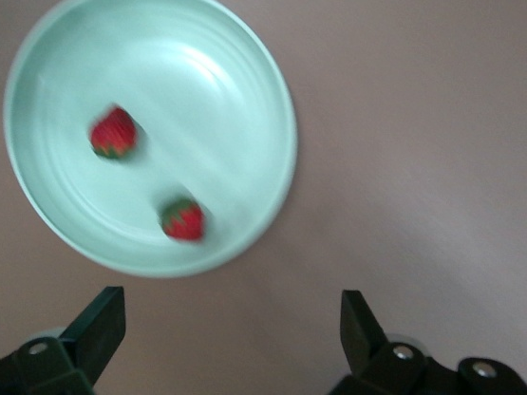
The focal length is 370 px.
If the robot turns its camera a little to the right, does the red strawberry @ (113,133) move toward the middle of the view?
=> no
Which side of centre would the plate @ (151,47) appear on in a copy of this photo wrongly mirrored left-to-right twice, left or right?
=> left
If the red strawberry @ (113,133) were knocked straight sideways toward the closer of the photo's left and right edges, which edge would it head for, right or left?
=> left
